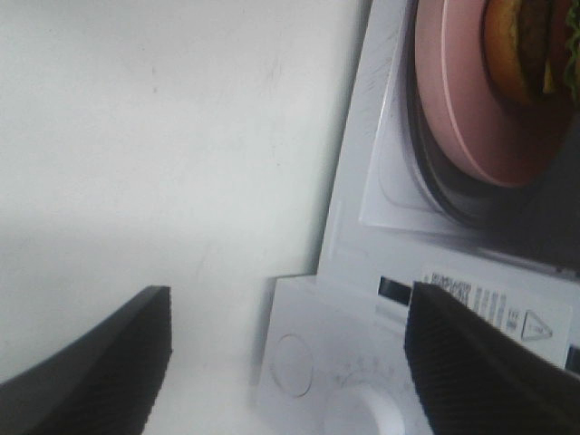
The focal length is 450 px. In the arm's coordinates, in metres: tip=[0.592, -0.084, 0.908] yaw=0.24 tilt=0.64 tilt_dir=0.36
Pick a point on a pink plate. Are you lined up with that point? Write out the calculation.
Pink plate: pixel (500, 140)
Where the gripper would land if lowered vertically: (110, 190)
Error right in the image ≈ 0.253 m
Error up in the image ≈ 0.013 m
Image right, in the arm's axes = (cos(yaw), sin(yaw)) = (cos(0.24), sin(0.24)) = (0.971, 0.238)
Image up, in the arm's axes = (-sin(yaw), cos(yaw)) = (-0.238, 0.971)
Move = error right × image right + error up × image up = 0.253 × (0.971, 0.238) + 0.013 × (-0.238, 0.971) = (0.243, 0.073) m
New position = tip + move = (0.592, -0.084) + (0.243, 0.073) = (0.835, -0.011) m
Distance to move = √(0.243² + 0.073²) = 0.254 m
Lined up (within 0.02 m)? 0.254 ≥ 0.02, so no
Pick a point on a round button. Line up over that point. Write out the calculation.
Round button: pixel (293, 367)
Where the gripper would land if lowered vertically: (110, 190)
Error right in the image ≈ 0.082 m
Error up in the image ≈ -0.114 m
Image right, in the arm's axes = (cos(yaw), sin(yaw)) = (cos(0.24), sin(0.24)) = (0.971, 0.238)
Image up, in the arm's axes = (-sin(yaw), cos(yaw)) = (-0.238, 0.971)
Move = error right × image right + error up × image up = 0.082 × (0.971, 0.238) + (-0.114) × (-0.238, 0.971) = (0.107, -0.091) m
New position = tip + move = (0.592, -0.084) + (0.107, -0.091) = (0.699, -0.175) m
Distance to move = √(0.107² + (-0.091)²) = 0.140 m
Lined up to begin with (within 0.02 m)? 0.140 ≥ 0.02, so no
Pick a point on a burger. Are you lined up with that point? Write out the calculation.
Burger: pixel (530, 35)
Where the gripper would land if lowered vertically: (110, 190)
Error right in the image ≈ 0.258 m
Error up in the image ≈ 0.084 m
Image right, in the arm's axes = (cos(yaw), sin(yaw)) = (cos(0.24), sin(0.24)) = (0.971, 0.238)
Image up, in the arm's axes = (-sin(yaw), cos(yaw)) = (-0.238, 0.971)
Move = error right × image right + error up × image up = 0.258 × (0.971, 0.238) + 0.084 × (-0.238, 0.971) = (0.231, 0.143) m
New position = tip + move = (0.592, -0.084) + (0.231, 0.143) = (0.823, 0.059) m
Distance to move = √(0.231² + 0.143²) = 0.272 m
Lined up (within 0.02 m)? 0.272 ≥ 0.02, so no
